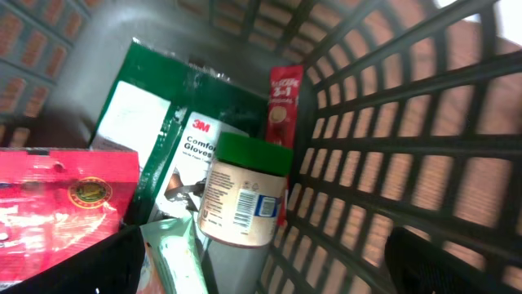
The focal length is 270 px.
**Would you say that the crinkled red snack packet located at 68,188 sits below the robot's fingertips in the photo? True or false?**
False.

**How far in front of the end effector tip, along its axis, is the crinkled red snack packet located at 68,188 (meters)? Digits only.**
0.093

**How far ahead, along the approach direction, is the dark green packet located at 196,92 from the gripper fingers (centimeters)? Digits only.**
17.8

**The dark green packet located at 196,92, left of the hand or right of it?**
left

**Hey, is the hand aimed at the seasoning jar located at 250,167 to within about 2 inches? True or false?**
True.

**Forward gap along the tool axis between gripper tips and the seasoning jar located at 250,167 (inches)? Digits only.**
4.1

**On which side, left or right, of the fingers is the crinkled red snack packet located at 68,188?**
left

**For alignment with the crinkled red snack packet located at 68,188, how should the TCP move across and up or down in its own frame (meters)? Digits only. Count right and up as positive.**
-0.147, -0.043

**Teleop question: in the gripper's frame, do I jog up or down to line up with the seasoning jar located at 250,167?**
down

